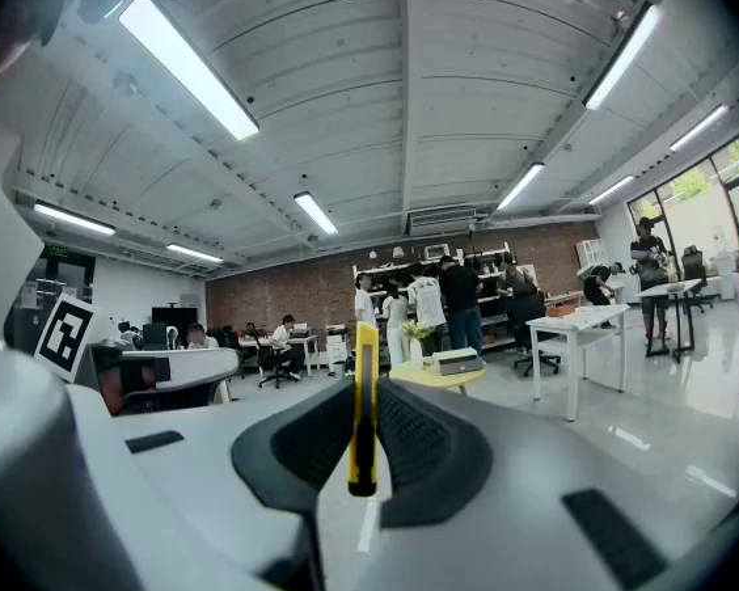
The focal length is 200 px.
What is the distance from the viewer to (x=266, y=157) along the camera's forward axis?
5.682 feet

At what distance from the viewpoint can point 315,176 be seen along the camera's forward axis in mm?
2223

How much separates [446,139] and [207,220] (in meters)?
3.708

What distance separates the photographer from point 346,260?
436.4 centimetres

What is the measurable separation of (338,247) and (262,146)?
9.369ft

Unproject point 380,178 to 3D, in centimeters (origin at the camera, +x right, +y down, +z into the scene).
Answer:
(15.9, -161.6, 248.1)

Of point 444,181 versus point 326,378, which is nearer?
point 444,181

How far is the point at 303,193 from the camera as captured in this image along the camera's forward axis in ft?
6.672

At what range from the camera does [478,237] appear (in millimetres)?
3932

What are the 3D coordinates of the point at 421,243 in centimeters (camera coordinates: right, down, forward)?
(112.6, -113.1, 412.2)

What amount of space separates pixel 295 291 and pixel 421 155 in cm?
378.8

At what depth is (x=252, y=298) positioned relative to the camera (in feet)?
15.208

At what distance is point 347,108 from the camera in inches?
52.47

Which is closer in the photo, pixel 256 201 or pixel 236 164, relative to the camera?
pixel 236 164

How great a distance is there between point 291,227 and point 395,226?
7.140 ft

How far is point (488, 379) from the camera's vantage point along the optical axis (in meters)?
2.332

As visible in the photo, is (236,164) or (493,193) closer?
(236,164)

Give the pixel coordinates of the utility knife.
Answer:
(362, 410)
